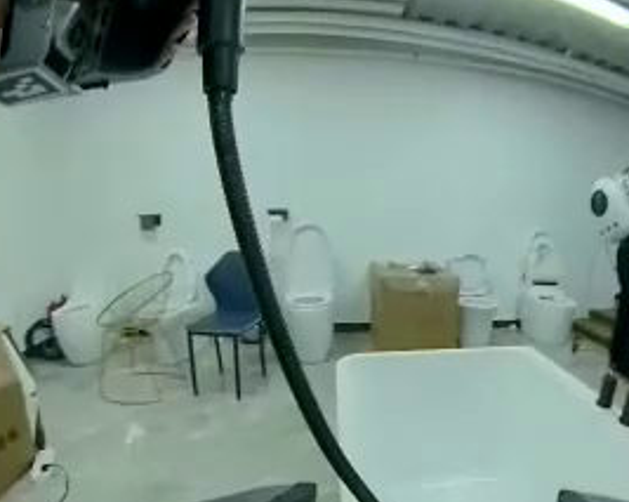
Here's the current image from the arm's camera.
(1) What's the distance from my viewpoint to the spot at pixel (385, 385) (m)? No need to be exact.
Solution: 1.09 m
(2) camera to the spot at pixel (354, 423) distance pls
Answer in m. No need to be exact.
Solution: 0.77 m
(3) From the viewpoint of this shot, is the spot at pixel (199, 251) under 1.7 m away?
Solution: No
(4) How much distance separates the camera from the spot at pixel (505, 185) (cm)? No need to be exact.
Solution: 289 cm
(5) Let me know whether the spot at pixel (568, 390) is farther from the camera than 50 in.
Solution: No
